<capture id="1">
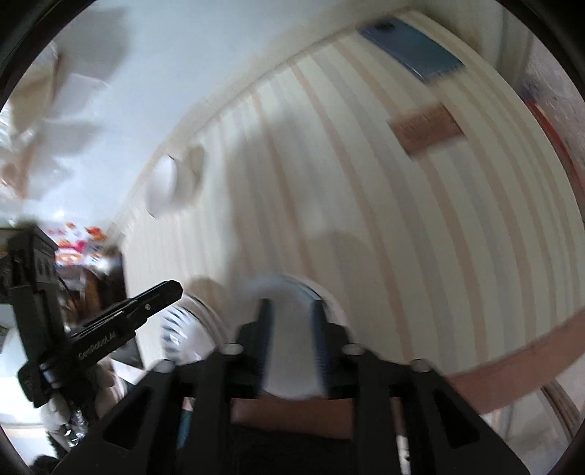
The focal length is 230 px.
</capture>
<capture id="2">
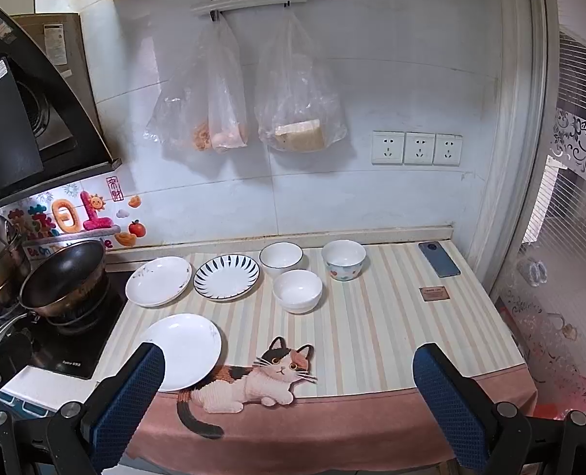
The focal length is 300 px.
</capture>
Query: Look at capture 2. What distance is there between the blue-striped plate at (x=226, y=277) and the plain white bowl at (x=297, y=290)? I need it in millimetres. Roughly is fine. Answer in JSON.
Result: {"result_mm": 219}
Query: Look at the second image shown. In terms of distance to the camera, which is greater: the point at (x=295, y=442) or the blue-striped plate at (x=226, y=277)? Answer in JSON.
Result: {"result": "blue-striped plate at (x=226, y=277)"}
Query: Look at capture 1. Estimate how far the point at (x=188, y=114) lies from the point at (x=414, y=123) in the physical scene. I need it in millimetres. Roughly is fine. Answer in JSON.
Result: {"result_mm": 379}
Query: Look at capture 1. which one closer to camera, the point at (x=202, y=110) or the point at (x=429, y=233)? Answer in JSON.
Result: {"result": "point at (x=429, y=233)"}
